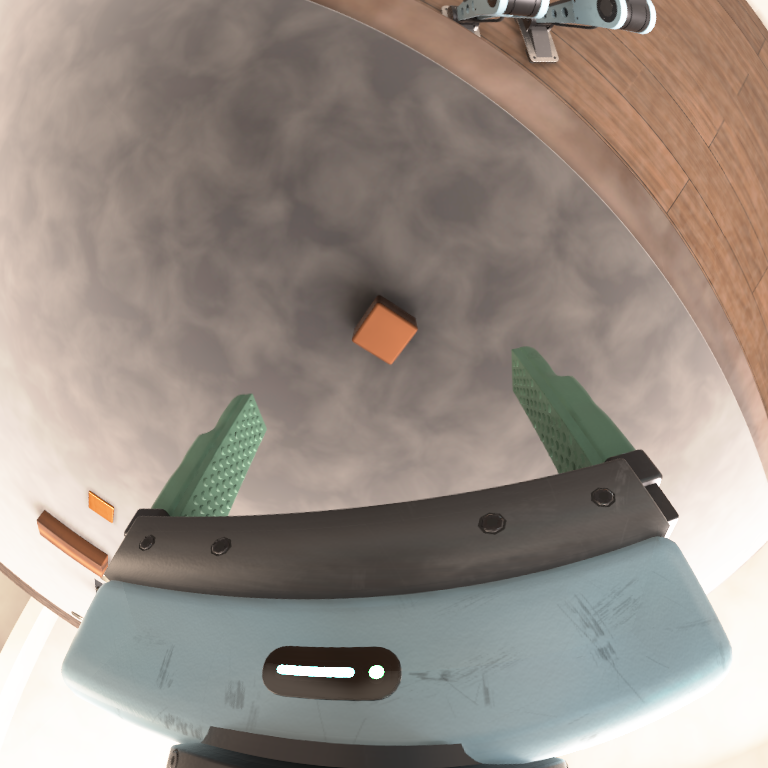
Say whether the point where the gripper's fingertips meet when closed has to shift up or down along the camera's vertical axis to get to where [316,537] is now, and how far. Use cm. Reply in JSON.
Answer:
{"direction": "down", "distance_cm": 2.4}

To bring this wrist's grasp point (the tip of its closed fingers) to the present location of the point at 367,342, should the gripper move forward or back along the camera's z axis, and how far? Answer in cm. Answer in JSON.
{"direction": "forward", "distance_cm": 6.7}

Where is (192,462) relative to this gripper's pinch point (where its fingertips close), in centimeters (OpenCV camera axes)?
(-6.4, 2.4, -4.1)

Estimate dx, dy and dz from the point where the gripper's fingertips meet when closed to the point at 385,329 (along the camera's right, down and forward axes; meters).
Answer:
(0.002, -0.036, 0.063)

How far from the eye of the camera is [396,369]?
0.829 ft

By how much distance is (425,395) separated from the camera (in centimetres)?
26.2

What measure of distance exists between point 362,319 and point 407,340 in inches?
1.24

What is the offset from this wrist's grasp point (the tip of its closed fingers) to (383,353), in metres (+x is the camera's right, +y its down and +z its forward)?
(0.001, -0.022, 0.071)

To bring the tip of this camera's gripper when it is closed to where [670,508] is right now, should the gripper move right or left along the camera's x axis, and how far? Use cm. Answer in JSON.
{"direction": "right", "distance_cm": 6.3}

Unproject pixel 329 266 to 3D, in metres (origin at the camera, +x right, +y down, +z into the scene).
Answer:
(-0.034, -0.074, 0.220)

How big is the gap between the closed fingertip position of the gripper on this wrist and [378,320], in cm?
7.3

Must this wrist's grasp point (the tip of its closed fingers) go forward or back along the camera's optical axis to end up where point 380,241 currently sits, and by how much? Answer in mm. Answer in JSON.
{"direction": "forward", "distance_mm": 59}

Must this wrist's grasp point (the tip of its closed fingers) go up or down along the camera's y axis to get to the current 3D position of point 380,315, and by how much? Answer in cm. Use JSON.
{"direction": "up", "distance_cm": 4.3}

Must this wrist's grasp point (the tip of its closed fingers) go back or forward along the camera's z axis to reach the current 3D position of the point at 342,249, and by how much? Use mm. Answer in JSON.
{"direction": "forward", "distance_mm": 62}

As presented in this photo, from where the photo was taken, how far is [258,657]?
4.0 centimetres

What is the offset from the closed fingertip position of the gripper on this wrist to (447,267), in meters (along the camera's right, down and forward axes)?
(0.041, -0.076, 0.066)

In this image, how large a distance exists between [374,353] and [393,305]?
0.032 meters

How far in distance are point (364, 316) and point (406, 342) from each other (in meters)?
0.031

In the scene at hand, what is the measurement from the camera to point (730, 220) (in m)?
0.830

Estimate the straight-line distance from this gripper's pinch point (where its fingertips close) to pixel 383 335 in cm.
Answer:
7.3
